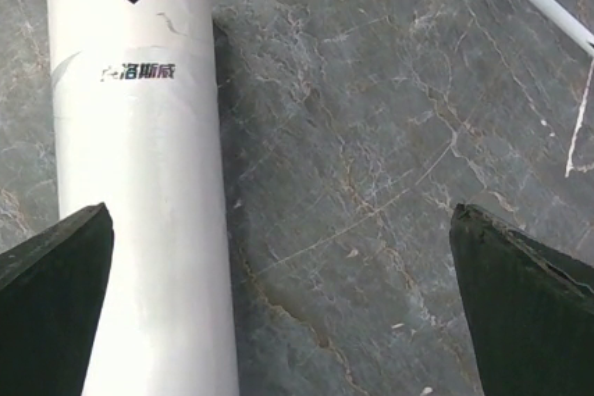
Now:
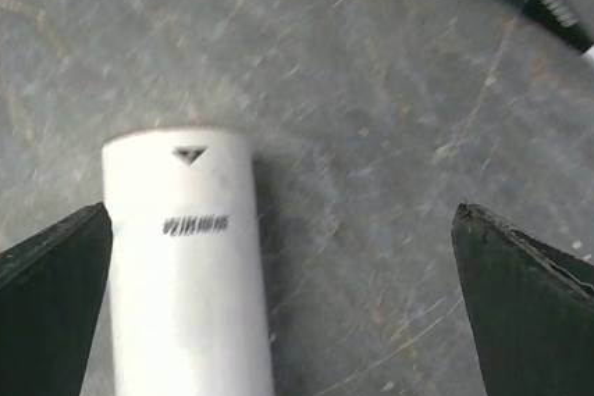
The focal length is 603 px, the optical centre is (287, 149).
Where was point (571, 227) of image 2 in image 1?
[539, 105]
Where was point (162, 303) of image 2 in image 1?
[131, 150]
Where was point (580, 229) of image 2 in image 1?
[547, 107]
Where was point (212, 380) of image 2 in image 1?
[183, 231]
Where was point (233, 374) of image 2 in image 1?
[204, 227]
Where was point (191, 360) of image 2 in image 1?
[162, 210]
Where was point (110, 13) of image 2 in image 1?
out of view
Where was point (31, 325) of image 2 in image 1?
on the gripper
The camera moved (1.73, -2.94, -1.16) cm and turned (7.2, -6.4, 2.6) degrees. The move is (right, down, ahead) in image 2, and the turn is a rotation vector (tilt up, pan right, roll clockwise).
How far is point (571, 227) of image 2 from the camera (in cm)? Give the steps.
Match in image 1: (539, 105)
Lens distortion: small
Without the rotation = (539, 105) rotated by (-7.2, 6.4, -2.6) degrees = (621, 167)
Disparity in y = 167 - 227 = -60 px
Pixels from centre = 167 - 149 = 18 px
Depth = (focal length * move down - pixels from centre * move ahead) / disparity = (603 * (-2.94) - 18 * (-1.16)) / (-60) = (-1772.82 - (-20.88)) / (-60) = -1751.94 / (-60) = 29.2 cm
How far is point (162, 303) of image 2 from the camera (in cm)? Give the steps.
Match in image 1: (131, 150)
Lens distortion: small
Without the rotation = (131, 150) rotated by (-7.2, 6.4, -2.6) degrees = (202, 231)
Disparity in y = 231 - 303 = -72 px
Pixels from centre = 231 - 149 = 82 px
Depth = (focal length * move down - pixels from centre * move ahead) / disparity = (603 * (-2.94) - 82 * (-1.16)) / (-72) = (-1772.82 - (-95.12)) / (-72) = -1677.7 / (-72) = 23.3 cm
